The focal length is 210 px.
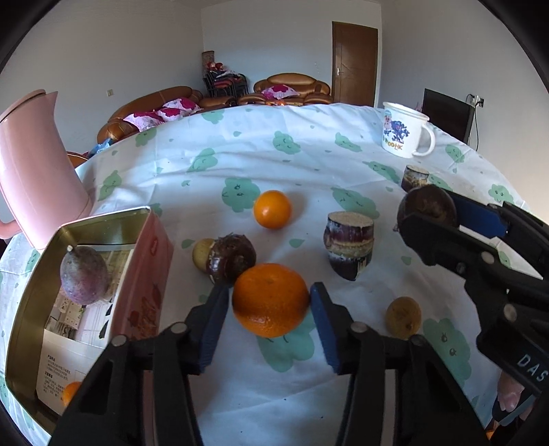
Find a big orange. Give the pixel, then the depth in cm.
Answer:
(271, 299), 10.8 cm

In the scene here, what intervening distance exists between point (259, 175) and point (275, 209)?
104mm

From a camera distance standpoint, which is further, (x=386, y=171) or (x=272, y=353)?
(x=386, y=171)

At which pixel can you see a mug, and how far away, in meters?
[404,130], 0.288 meters

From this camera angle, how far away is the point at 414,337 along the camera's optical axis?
0.202 ft

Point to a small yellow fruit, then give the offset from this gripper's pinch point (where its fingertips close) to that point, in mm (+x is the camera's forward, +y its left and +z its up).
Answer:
(200, 254), offset (21, 51, 20)

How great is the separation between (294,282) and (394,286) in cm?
9.0

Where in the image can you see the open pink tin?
[31,295]

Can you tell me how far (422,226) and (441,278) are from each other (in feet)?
0.38

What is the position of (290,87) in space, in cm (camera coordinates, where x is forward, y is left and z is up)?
(289.6, -36.8, 248.6)

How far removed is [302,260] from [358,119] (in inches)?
14.76

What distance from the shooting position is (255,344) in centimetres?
12.0

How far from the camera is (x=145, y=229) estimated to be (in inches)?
5.31

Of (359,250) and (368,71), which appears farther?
(368,71)

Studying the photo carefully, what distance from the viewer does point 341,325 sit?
77 mm

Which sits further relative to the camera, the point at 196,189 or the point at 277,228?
the point at 196,189

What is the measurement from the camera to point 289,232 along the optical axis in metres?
0.19

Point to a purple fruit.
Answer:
(84,276)

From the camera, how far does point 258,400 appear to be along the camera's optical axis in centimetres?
9.3

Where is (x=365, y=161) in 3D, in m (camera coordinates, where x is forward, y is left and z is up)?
(0.297, -0.156, 0.117)

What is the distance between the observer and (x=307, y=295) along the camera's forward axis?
0.12 metres

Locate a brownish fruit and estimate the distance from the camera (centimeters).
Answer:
(403, 315), 10.6 centimeters

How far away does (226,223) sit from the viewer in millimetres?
202
